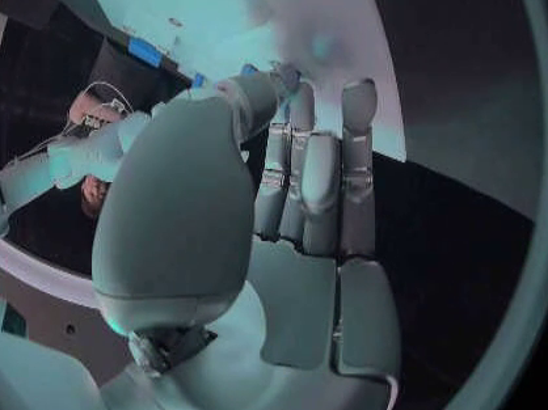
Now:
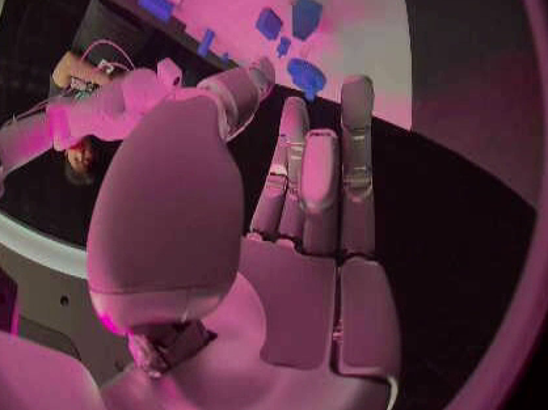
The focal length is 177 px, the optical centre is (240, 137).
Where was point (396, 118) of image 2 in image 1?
[389, 151]
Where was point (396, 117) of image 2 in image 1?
[389, 150]
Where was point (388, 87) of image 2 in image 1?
[378, 127]
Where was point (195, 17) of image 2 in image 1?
[185, 63]
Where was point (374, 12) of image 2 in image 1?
[356, 68]
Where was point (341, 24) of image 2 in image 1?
[324, 77]
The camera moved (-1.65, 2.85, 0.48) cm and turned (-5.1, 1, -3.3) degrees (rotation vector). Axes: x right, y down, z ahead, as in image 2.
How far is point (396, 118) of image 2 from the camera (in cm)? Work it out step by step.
Match in image 1: (389, 151)
Lens distortion: too large to triangulate
Depth by eye ~ 17.3 cm
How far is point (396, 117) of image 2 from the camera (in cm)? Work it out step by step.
Match in image 1: (389, 150)
Lens distortion: too large to triangulate
Depth by eye ~ 17.1 cm
